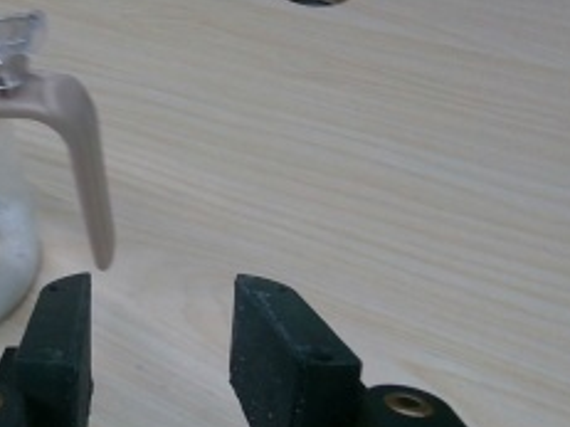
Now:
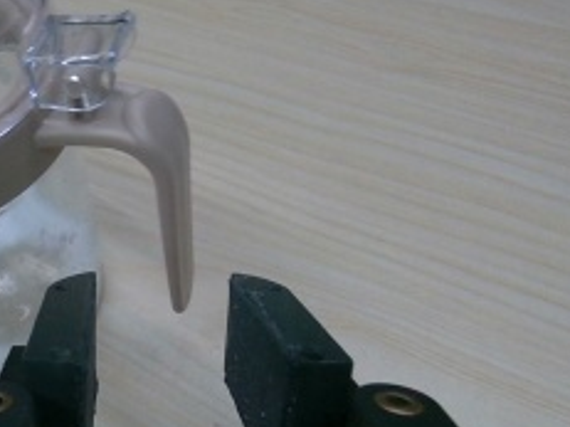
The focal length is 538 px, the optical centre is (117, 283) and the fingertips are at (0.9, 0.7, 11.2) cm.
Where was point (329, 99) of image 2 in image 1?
[238, 100]
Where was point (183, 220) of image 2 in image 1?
[98, 184]
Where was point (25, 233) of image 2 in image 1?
out of view
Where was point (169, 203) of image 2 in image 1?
[83, 167]
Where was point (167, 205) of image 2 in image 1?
[82, 169]
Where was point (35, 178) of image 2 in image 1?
out of view
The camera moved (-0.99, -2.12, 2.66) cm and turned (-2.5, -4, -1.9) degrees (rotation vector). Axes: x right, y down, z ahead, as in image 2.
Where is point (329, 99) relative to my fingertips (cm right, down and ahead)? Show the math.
Match in image 1: (238, 100)
Lens distortion: small
With the camera's turn undone = (238, 100) rotated by (2.5, 4, 1.9) degrees = (287, 75)
Disparity in x = 287 - 329 = -42 px
Pixels from centre = 287 - 117 = 170 px
Depth = (focal length * move right - pixels from centre * move ahead) / disparity = (538 * (-0.99) - 170 * 2.66) / (-42) = (-532.62 - 452.2) / (-42) = -984.82 / (-42) = 23.4 cm
Right of the camera = (x - centre x) * depth / focal length = (329 - 117) * 23.4 / 538 = 9.2 cm
Down from the camera = (y - centre y) * depth / focal length = (99 - 283) * 23.4 / 538 = -8.0 cm
From the fingertips = (right, down, depth) - fingertips = (9.2, -8.0, 23.4) - (0.9, 0.7, 11.2) = (8.3, -8.7, 12.2) cm
Would closing now pinch that exact spot? no
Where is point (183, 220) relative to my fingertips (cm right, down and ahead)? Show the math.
Match in image 1: (98, 184)
Lens distortion: small
With the camera's turn undone = (98, 184) rotated by (2.5, 4, 1.9) degrees = (139, 160)
Disparity in y = 160 - 220 = -60 px
Pixels from centre = 160 - 283 = -123 px
Depth = (focal length * move down - pixels from centre * move ahead) / disparity = (538 * (-2.12) - (-123) * 2.66) / (-60) = (-1140.56 - (-327.18)) / (-60) = -813.38 / (-60) = 13.6 cm
Right of the camera = (x - centre x) * depth / focal length = (183 - 117) * 13.6 / 538 = 1.7 cm
Down from the camera = (y - centre y) * depth / focal length = (220 - 283) * 13.6 / 538 = -1.6 cm
From the fingertips = (right, down, depth) - fingertips = (1.7, -1.6, 13.6) - (0.9, 0.7, 11.2) = (0.8, -2.3, 2.4) cm
Would closing now pinch that exact spot? no
